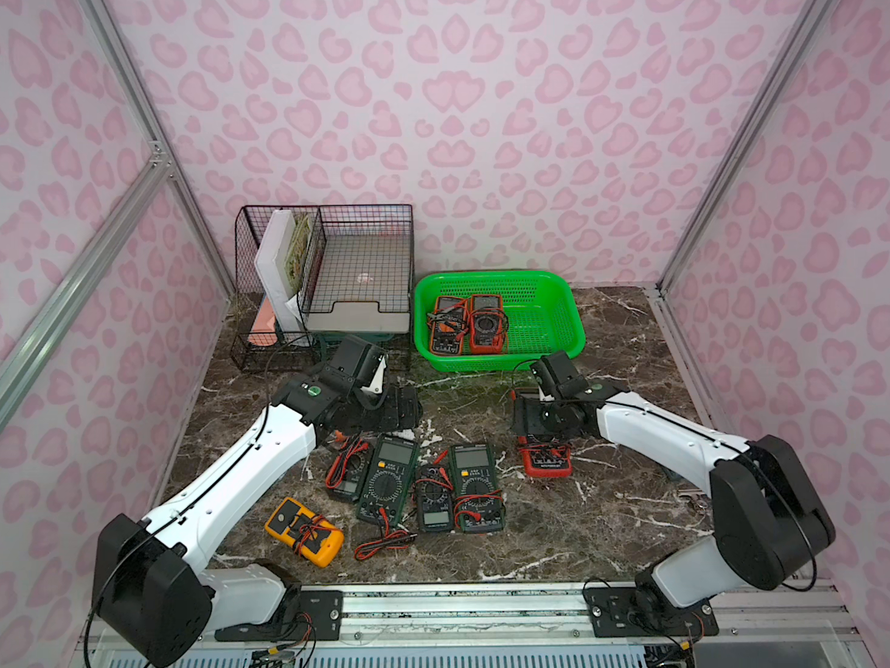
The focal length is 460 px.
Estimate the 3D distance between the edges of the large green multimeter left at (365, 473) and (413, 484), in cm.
9.4
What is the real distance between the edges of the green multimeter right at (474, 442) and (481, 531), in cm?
16.7
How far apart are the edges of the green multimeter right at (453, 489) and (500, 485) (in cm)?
9.1
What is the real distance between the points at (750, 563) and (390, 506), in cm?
55.8
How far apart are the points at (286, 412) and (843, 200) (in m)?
0.931
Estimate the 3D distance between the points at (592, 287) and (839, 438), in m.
0.613
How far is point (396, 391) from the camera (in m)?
0.709
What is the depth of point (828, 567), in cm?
78.6
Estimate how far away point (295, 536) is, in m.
0.797
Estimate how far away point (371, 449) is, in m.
0.917
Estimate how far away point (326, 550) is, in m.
0.782
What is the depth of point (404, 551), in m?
0.815
